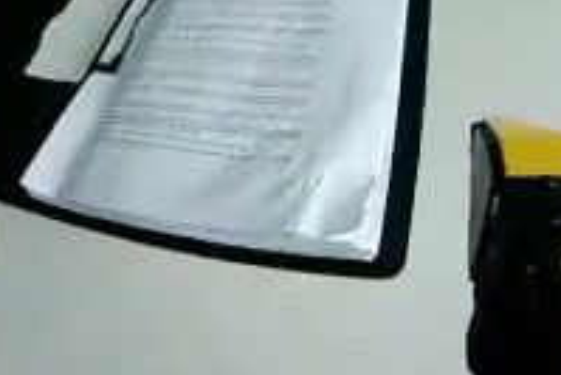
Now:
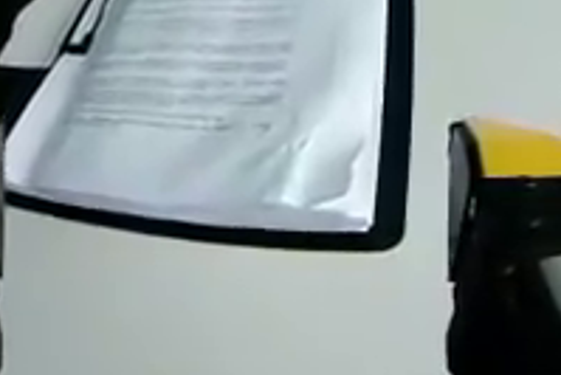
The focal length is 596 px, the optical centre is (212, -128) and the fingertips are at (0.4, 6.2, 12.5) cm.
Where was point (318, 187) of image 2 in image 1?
[331, 220]
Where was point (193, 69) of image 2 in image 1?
[219, 98]
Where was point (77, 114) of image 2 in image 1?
[106, 133]
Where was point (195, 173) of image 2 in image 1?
[220, 198]
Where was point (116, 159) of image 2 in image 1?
[144, 179]
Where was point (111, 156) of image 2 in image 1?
[139, 176]
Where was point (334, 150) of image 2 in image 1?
[347, 187]
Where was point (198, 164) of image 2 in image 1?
[222, 190]
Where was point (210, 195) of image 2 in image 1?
[232, 220]
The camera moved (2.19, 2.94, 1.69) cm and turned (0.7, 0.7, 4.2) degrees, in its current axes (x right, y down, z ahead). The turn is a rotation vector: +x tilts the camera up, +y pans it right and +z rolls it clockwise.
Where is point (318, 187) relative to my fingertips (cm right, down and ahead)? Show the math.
Match in image 1: (331, 220)
Lens distortion: too large to triangulate
Estimated depth ≈ 24.0 cm
Right of the camera ≈ 4.8 cm
Down from the camera ≈ 14.3 cm
Offset = (right, down, depth) - fingertips = (4.8, 14.3, 24.0) - (0.4, 6.2, 12.5) = (4.4, 8.1, 11.5) cm
Between the fingers? no
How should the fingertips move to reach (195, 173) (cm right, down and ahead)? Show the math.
Match in image 1: (220, 198)
Lens distortion: too large to triangulate
Estimated depth ≈ 26.8 cm
Right of the camera ≈ -0.8 cm
Down from the camera ≈ 14.9 cm
Offset = (right, down, depth) - fingertips = (-0.8, 14.9, 26.8) - (0.4, 6.2, 12.5) = (-1.2, 8.7, 14.3) cm
Between the fingers? no
